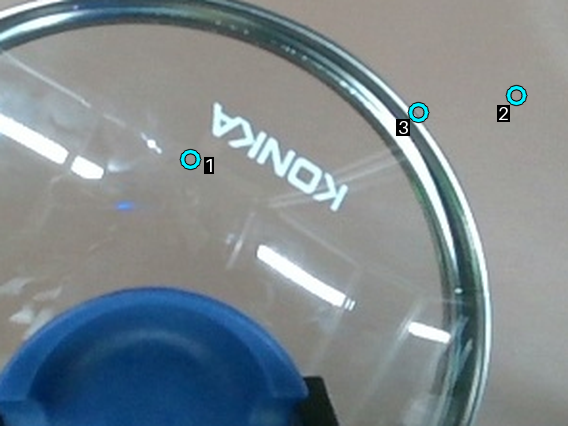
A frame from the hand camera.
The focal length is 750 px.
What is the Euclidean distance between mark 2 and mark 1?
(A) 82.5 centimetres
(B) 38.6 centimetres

B

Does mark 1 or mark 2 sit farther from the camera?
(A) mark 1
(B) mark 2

B

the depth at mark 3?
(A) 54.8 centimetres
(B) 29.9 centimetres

A

